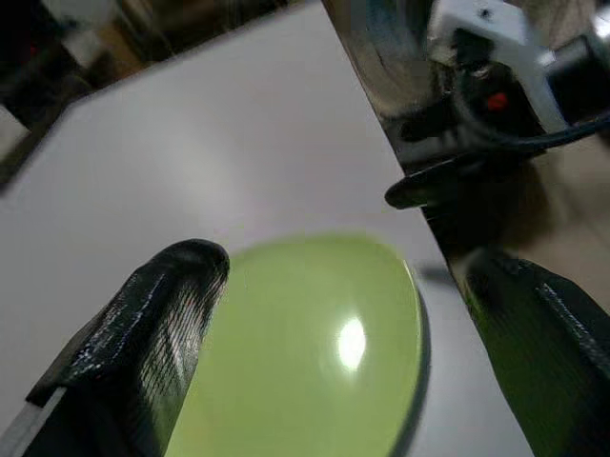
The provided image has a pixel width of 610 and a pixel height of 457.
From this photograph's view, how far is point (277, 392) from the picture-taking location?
0.856 ft

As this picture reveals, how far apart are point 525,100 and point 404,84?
718 millimetres

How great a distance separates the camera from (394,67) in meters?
0.86

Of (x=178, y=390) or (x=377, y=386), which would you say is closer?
(x=178, y=390)

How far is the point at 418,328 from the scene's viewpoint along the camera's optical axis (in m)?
0.25

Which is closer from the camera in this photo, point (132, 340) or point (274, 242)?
point (132, 340)

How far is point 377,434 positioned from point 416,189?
15.3cm

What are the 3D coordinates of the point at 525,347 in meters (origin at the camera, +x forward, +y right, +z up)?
(0.075, 0.042, -0.023)

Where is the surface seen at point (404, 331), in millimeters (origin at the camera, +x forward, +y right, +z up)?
(256, 64, -68)

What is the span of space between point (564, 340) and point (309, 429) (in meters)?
0.20

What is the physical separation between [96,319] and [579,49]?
26.0 centimetres

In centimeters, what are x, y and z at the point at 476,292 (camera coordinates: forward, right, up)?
(9.8, 4.3, -1.6)

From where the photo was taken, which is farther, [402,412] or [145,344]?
[402,412]

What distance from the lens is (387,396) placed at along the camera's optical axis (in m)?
0.23

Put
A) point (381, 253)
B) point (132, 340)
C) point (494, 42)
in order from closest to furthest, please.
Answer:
point (132, 340) → point (494, 42) → point (381, 253)

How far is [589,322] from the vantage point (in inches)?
2.56

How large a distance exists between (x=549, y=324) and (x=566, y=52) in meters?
0.21

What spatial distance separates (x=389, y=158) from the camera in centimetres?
39.2

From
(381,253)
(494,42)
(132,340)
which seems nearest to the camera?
(132,340)

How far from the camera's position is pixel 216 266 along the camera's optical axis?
0.319 ft

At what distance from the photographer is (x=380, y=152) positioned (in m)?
0.40

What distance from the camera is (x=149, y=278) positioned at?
73 millimetres

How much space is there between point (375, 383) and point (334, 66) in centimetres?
48.6
